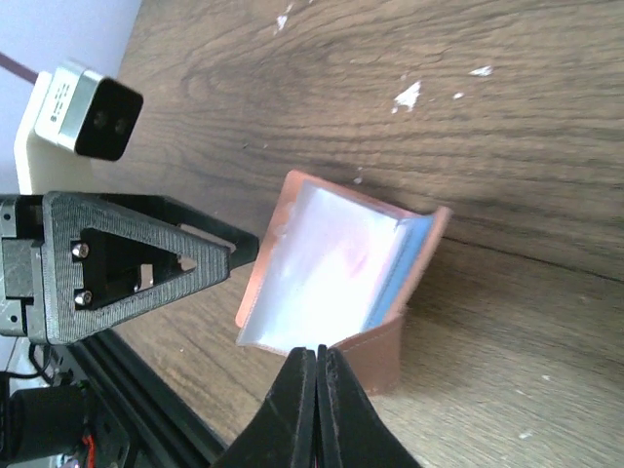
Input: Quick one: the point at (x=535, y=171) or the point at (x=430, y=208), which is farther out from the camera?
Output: The point at (x=430, y=208)
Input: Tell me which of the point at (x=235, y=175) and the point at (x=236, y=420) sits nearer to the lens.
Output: The point at (x=236, y=420)
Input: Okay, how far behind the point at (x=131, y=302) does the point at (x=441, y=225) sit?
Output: 3 centimeters
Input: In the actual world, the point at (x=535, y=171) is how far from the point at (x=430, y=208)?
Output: 5 centimeters
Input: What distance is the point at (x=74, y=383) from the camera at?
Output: 39 centimeters
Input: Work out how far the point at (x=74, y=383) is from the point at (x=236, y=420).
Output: 23 centimeters
